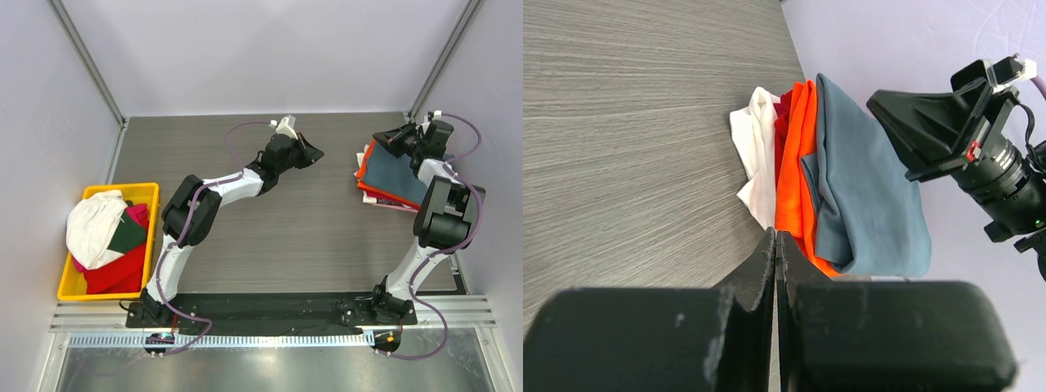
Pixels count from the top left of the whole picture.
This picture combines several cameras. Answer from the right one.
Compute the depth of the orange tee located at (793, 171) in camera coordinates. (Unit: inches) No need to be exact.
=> That's 12 inches.
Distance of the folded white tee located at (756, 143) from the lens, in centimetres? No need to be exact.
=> Close to 35 centimetres.
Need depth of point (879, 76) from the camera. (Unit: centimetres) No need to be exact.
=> Roughly 52 centimetres from the viewpoint.
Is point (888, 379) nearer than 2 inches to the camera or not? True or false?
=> true
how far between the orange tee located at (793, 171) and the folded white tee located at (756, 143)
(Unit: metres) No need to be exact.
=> 0.06 metres
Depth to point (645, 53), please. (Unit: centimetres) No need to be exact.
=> Depth: 28 centimetres.
